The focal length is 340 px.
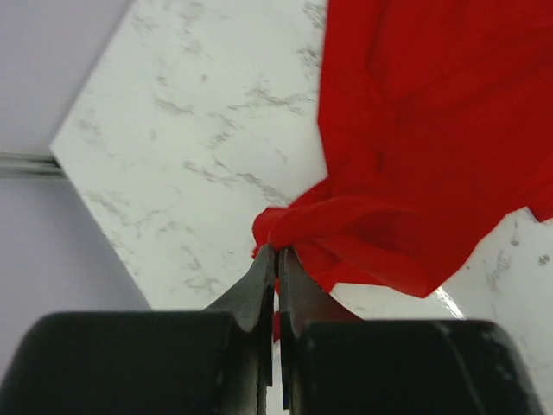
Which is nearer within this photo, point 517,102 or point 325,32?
point 517,102

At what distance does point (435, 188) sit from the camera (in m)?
0.32

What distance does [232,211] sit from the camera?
16.70 inches

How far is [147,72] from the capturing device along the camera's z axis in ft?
1.54

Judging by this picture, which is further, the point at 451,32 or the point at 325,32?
the point at 325,32

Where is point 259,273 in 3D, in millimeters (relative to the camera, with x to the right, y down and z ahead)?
(-7, 20, 107)

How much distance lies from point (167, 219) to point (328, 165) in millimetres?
245

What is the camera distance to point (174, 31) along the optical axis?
1.452 ft

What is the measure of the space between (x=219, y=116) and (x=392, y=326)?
419mm

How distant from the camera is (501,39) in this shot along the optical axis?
28.6 centimetres

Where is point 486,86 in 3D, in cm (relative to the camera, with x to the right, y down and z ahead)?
(17.8, -10.7, 29.1)

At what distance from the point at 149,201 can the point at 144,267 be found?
0.10 m

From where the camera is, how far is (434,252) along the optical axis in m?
0.32

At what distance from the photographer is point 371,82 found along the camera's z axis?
33.2 centimetres

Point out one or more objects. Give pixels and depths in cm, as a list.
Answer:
- red t-shirt [415,130]: 31.9 cm

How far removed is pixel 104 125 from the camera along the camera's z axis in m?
0.51

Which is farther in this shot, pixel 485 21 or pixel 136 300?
pixel 136 300

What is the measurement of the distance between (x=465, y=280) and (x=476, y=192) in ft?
0.28
